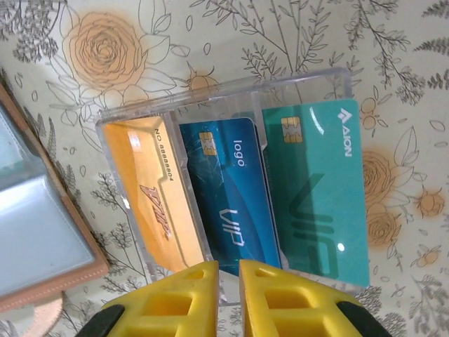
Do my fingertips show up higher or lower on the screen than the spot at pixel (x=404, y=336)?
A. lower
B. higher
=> B.
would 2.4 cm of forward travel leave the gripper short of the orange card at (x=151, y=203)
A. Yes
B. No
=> A.
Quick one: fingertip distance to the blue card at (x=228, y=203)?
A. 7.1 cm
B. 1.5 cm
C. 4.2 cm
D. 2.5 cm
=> C.
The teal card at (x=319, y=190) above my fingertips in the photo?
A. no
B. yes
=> B.
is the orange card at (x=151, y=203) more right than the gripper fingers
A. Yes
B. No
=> B.
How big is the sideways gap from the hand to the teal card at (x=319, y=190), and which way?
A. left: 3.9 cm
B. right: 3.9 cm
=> B.
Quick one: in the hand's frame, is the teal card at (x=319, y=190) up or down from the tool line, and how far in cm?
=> Up: 1.3 cm
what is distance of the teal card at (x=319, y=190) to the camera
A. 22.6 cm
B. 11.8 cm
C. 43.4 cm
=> B.
